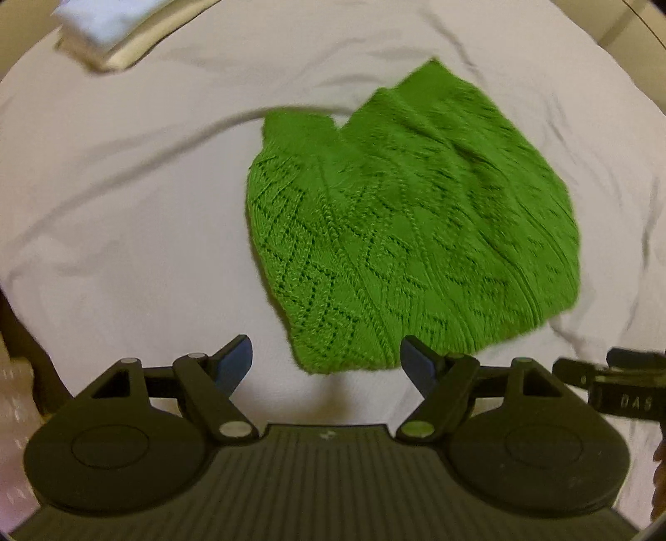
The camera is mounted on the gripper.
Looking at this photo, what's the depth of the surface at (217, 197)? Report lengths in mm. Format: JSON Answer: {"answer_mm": 211}
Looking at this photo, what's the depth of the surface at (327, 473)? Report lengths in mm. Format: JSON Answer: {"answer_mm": 48}
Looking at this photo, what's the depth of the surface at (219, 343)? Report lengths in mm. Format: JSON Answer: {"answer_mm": 190}
